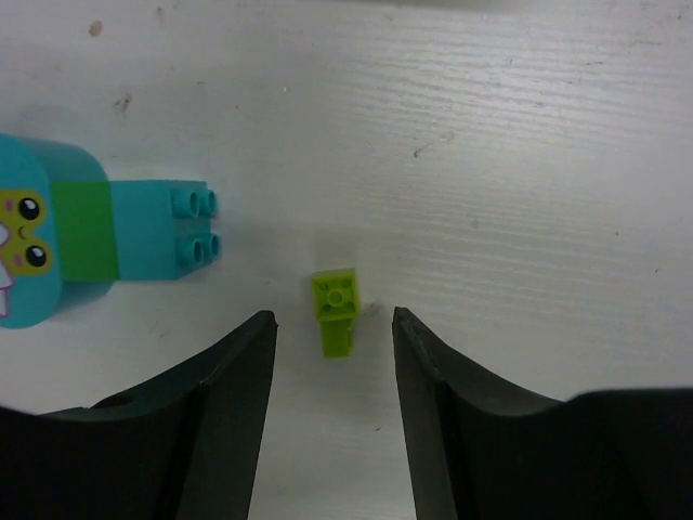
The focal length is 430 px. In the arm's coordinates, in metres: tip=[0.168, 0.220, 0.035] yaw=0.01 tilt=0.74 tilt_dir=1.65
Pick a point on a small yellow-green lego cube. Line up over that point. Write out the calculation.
Small yellow-green lego cube: pixel (336, 287)
Where the gripper would land: (335, 312)
Offset right in the picture ≈ 0.001 m
Offset up in the picture ≈ 0.009 m
Picture right, in the arm's axes = (cos(yaw), sin(yaw)) = (cos(0.01), sin(0.01)) = (1.000, 0.010)
Picture up, in the arm's axes = (-sin(yaw), cos(yaw)) = (-0.010, 1.000)
Move = offset right · picture right + offset up · picture up = 0.001 · (1.000, 0.010) + 0.009 · (-0.010, 1.000) = (0.001, 0.009) m
Goal = tip + move = (0.168, 0.220) + (0.001, 0.009) = (0.169, 0.229) m
Distance to move = √(0.001² + 0.009²) = 0.009 m
Lined up to begin with (within 0.02 m)? 0.009 < 0.02, so yes
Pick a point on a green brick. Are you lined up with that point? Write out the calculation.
Green brick: pixel (82, 208)
Where the gripper would land: (335, 312)
Offset right in the picture ≈ -0.076 m
Offset up in the picture ≈ 0.039 m
Picture right, in the arm's axes = (cos(yaw), sin(yaw)) = (cos(0.01), sin(0.01)) = (1.000, 0.010)
Picture up, in the arm's axes = (-sin(yaw), cos(yaw)) = (-0.010, 1.000)
Move = offset right · picture right + offset up · picture up = -0.076 · (1.000, 0.010) + 0.039 · (-0.010, 1.000) = (-0.076, 0.038) m
Goal = tip + move = (0.168, 0.220) + (-0.076, 0.038) = (0.092, 0.258) m
Distance to move = √((-0.076)² + 0.038²) = 0.085 m
Lined up (within 0.02 m)? 0.085 ≥ 0.02, so no
